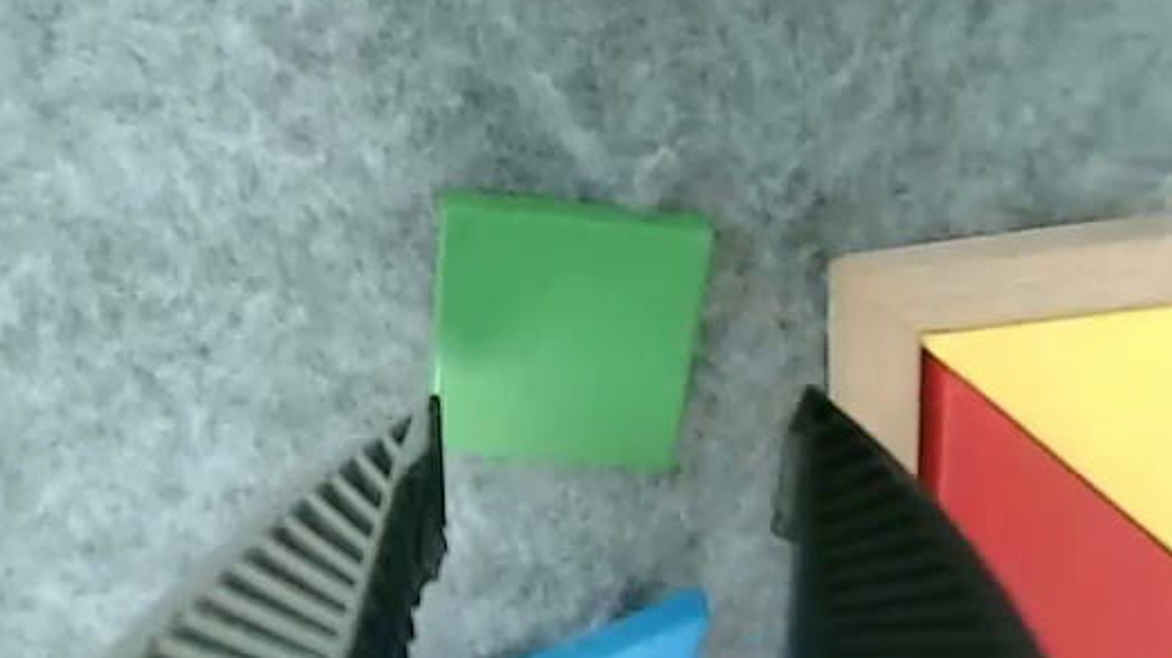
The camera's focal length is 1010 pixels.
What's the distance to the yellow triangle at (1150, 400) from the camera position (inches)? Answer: 5.7in.
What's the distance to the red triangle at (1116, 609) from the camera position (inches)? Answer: 6.2in.
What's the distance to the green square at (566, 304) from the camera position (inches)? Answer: 5.5in.
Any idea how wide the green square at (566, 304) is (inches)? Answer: 1.4in, roughly.
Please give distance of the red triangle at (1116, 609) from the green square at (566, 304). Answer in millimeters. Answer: It comes to 100mm.
